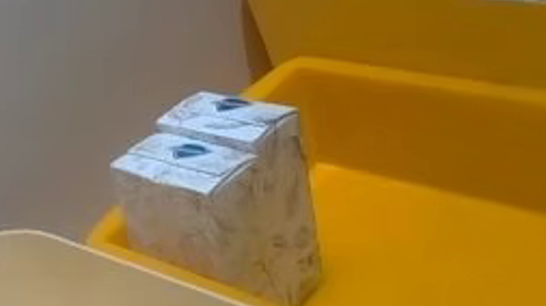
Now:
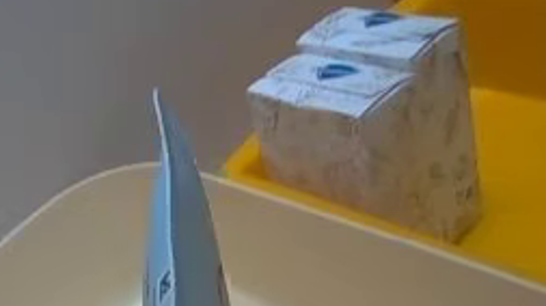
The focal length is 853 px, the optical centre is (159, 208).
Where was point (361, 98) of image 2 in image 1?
[210, 176]
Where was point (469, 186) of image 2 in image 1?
[309, 254]
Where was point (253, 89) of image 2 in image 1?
[116, 164]
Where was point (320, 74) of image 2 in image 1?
[176, 153]
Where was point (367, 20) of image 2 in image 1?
[219, 104]
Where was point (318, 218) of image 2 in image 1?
[172, 284]
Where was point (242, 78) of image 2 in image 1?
[108, 154]
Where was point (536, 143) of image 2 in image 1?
[371, 215]
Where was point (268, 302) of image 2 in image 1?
out of view
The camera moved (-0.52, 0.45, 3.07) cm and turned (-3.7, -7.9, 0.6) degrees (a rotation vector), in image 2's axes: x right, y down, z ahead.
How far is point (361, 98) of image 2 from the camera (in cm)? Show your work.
Match in image 1: (210, 176)
Lens distortion: small
With the camera's turn undone = (210, 176) rotated by (3.7, 7.9, -0.6) degrees = (330, 118)
Parallax in x = 330 - 361 = -31 px
Pixels from centre = 330 - 159 = 171 px
Depth = (focal length · move right - pixels from centre · move ahead) / parallax = (853 · (-0.52) - 171 · 3.07) / (-31) = (-443.56 - 524.97) / (-31) = -968.53 / (-31) = 31.2 cm
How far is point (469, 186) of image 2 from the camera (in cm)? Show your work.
Match in image 1: (309, 254)
Lens distortion: small
With the camera's turn undone = (309, 254) rotated by (3.7, 7.9, -0.6) degrees = (434, 197)
Parallax in x = 434 - 469 = -35 px
Pixels from centre = 434 - 159 = 275 px
Depth = (focal length · move right - pixels from centre · move ahead) / parallax = (853 · (-0.52) - 275 · 3.07) / (-35) = (-443.56 - 844.25) / (-35) = -1287.81 / (-35) = 36.8 cm
